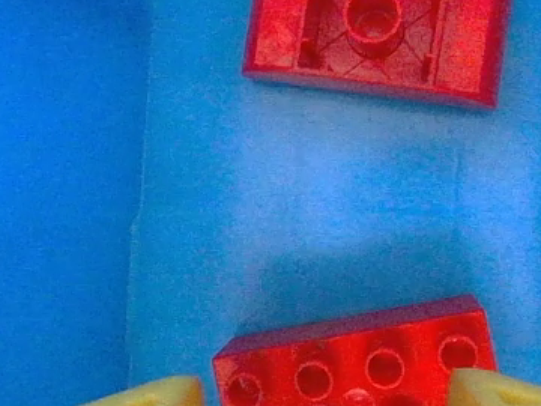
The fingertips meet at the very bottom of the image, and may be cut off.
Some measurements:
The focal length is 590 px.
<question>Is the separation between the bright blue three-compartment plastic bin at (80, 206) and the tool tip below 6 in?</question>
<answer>yep</answer>
